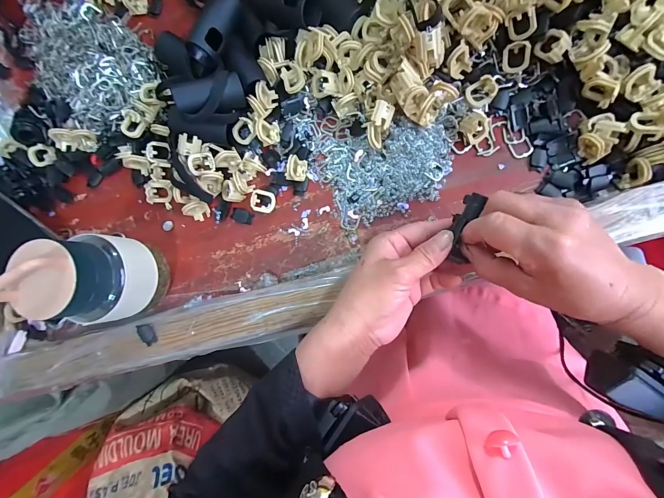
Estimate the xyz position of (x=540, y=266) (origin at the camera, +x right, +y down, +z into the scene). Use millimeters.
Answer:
(125, 10, 193)

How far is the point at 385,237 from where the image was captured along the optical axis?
0.822ft

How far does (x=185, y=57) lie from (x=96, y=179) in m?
0.169

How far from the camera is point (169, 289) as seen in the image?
1.113 feet

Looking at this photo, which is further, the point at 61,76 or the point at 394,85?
the point at 61,76

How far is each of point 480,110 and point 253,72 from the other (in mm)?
221

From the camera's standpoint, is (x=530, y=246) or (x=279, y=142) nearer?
(x=530, y=246)

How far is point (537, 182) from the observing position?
0.301 metres

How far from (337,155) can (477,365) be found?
0.793 feet

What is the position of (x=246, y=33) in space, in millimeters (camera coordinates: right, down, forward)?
(-85, -215, 321)

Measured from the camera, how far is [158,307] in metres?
0.341

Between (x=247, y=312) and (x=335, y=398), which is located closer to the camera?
(x=335, y=398)

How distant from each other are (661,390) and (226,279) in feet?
1.168

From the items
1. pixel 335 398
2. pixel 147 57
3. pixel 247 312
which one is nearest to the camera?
pixel 335 398

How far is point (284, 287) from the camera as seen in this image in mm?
314

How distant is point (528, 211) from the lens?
0.202 metres

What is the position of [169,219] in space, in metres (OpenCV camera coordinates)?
(-0.174, -0.031, 0.344)

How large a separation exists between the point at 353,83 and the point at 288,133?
80 millimetres

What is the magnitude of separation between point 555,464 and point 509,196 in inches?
5.87

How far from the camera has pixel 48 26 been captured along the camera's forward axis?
0.366m

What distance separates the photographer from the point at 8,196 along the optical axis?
34.0 cm

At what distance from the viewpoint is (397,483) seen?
144 millimetres

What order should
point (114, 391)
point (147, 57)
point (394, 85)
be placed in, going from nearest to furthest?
point (394, 85), point (147, 57), point (114, 391)
